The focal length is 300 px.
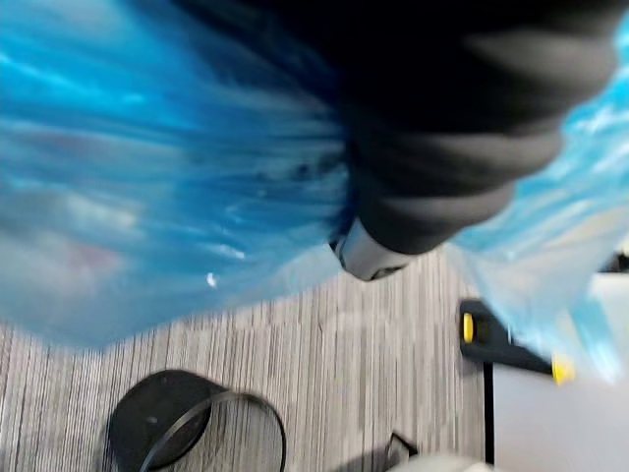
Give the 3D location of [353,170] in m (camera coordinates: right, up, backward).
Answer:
(0.008, 0.019, -0.077)

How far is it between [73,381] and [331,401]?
2.128 feet

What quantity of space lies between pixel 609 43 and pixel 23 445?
2.359ft

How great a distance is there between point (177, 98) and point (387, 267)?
0.076 meters

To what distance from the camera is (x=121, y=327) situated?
0.141 m

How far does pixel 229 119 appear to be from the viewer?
8.0 cm

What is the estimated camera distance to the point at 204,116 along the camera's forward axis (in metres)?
0.081

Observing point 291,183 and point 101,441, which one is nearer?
point 291,183

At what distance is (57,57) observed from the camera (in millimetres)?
73

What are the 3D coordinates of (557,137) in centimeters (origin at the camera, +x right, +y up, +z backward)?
(4.8, 2.2, -6.0)

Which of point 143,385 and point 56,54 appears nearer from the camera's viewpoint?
point 56,54

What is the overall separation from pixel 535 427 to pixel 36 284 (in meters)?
1.960

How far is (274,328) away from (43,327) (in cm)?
67.3

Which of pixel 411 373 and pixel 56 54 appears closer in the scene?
pixel 56 54

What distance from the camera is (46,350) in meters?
0.464

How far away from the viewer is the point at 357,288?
1018mm

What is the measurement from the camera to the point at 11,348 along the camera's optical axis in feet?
1.429

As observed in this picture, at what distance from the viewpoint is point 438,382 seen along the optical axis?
141.1cm

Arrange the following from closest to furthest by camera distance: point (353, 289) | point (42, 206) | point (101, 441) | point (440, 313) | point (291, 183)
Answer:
point (291, 183), point (42, 206), point (101, 441), point (353, 289), point (440, 313)

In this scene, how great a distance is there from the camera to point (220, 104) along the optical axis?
77 mm

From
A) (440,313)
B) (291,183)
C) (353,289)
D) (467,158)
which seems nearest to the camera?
(467,158)

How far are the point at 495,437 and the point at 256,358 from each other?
1.536 m

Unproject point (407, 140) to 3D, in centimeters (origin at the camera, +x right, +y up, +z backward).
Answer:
(1.6, 1.9, -5.6)
